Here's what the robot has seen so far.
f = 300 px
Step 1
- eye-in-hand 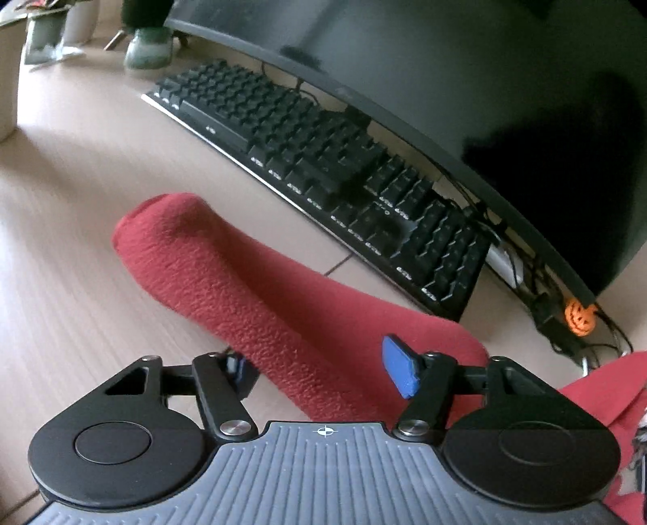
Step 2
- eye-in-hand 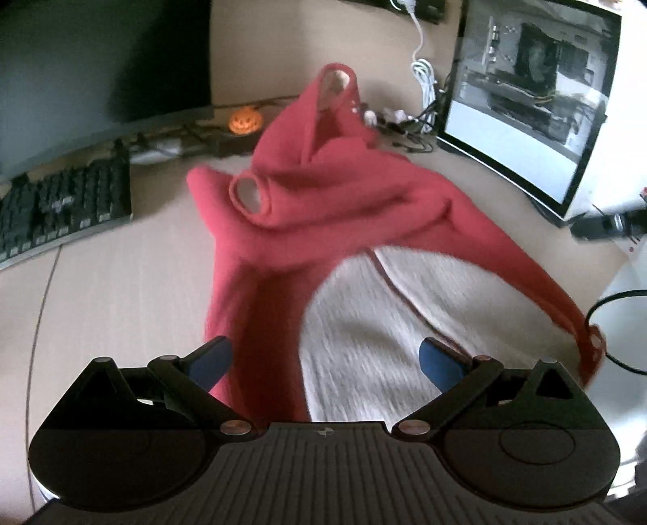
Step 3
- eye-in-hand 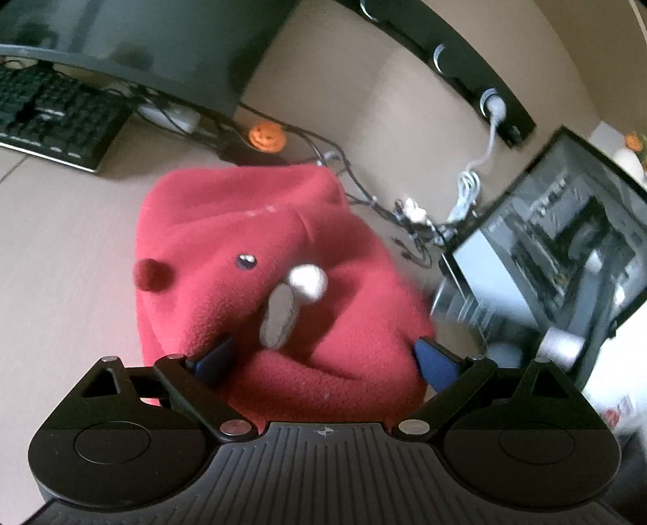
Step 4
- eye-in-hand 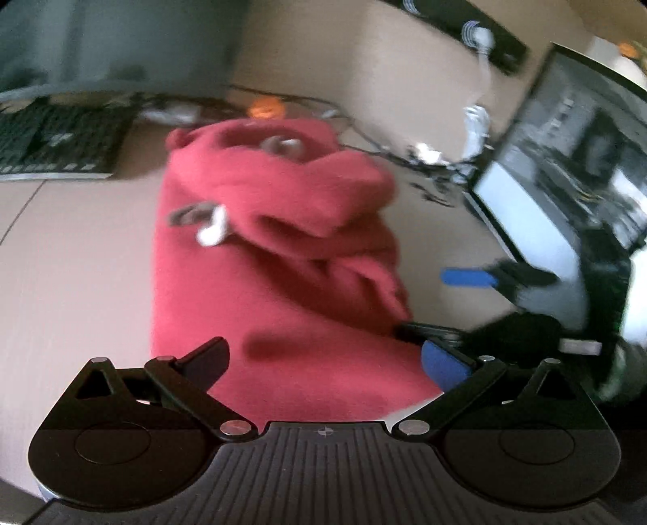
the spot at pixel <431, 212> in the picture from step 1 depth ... 266 millimetres
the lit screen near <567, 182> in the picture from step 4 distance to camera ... 357 millimetres
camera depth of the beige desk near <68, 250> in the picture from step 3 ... 185 millimetres
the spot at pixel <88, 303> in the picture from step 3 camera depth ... 176 millimetres
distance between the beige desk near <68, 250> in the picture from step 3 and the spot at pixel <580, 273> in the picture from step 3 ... 645 millimetres
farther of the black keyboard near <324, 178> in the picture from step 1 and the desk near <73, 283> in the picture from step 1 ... the black keyboard
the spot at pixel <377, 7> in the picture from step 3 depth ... 318 millimetres
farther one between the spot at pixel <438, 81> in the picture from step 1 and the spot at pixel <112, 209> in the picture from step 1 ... the spot at pixel <438, 81> in the picture from step 1
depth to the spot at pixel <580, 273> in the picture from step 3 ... 352 millimetres
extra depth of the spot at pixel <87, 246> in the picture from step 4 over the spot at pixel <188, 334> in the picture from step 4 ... 54 millimetres
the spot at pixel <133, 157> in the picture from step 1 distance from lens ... 213 millimetres
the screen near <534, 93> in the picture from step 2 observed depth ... 375 millimetres
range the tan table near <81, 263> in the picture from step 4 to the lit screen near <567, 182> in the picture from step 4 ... 641 millimetres
